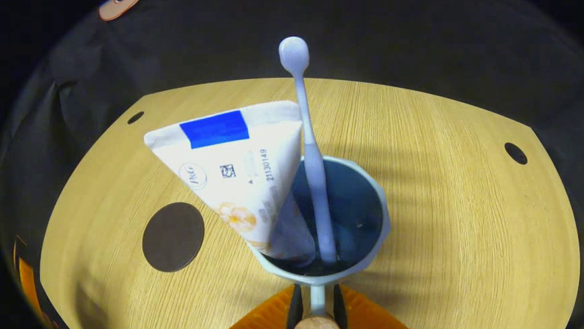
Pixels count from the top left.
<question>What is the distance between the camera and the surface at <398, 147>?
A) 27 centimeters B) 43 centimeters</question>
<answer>A</answer>
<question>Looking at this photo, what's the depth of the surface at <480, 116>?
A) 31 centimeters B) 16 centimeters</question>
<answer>A</answer>
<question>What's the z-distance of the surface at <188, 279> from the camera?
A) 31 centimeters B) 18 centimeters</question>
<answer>B</answer>
